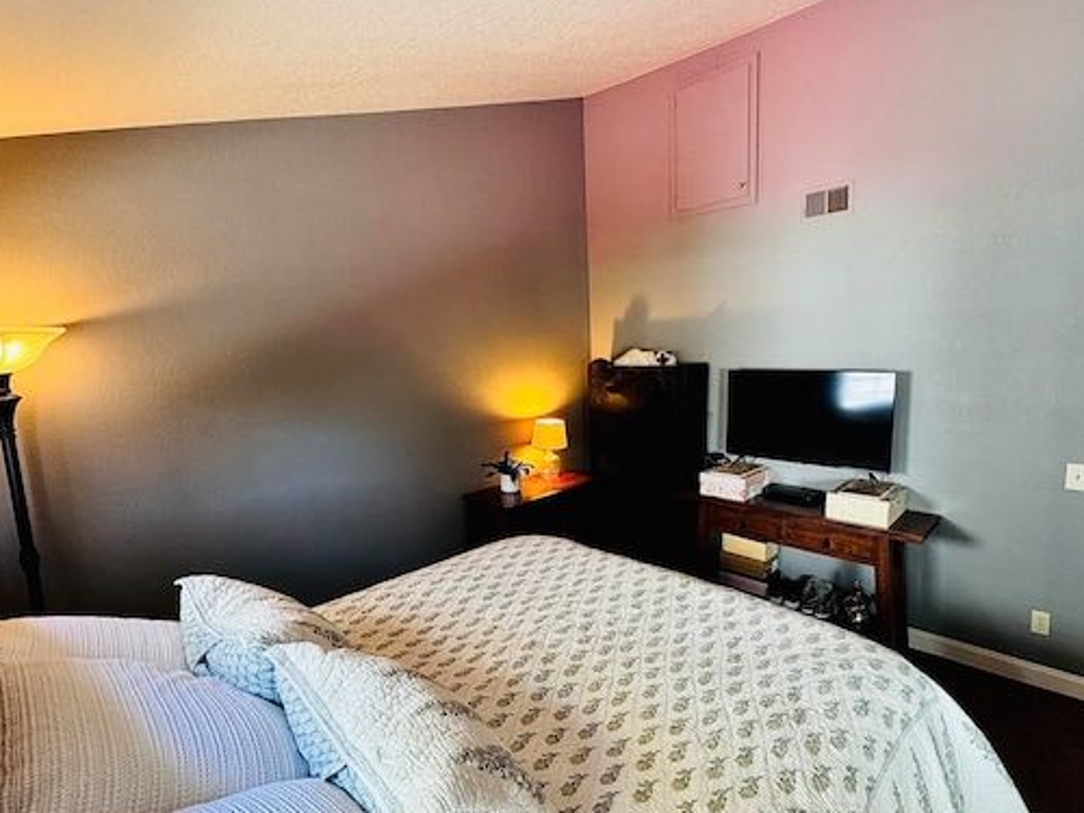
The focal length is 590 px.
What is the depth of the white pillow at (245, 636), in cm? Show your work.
Opposite edges: (177, 579), (344, 646)
Physical span ≈ 40.6 cm
Span in the image = √((344 − 177)² + (646 − 579)²) = 180 px
Depth = focal length × physical span ÷ span in the image = 590 × 40.6 ÷ 180 = 133.1 cm
